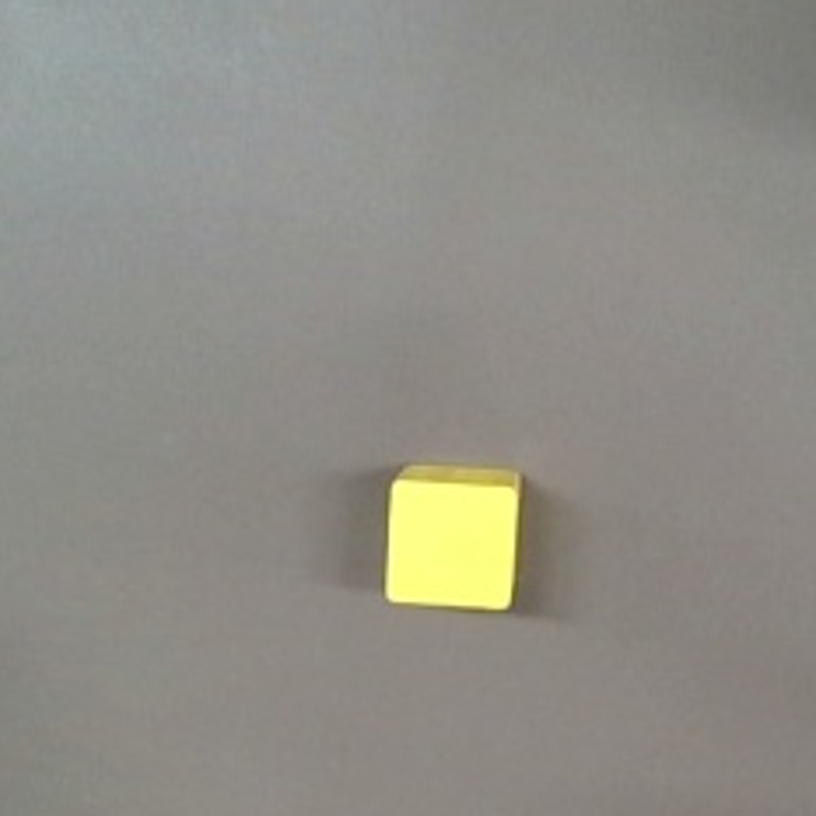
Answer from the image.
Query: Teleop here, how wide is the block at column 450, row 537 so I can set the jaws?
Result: Something like 1.9 in.
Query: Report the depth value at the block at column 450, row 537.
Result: Looks like 20.9 in.
